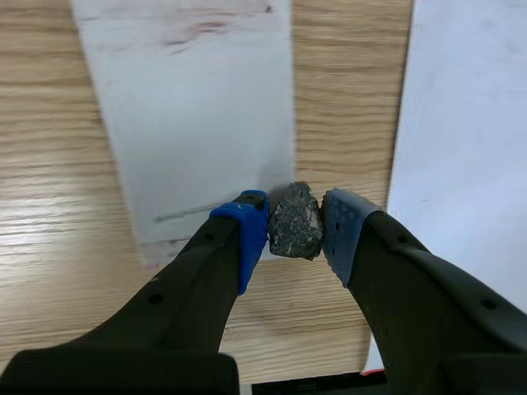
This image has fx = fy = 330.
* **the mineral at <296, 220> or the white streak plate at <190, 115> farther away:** the mineral
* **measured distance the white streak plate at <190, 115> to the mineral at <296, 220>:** 2 inches
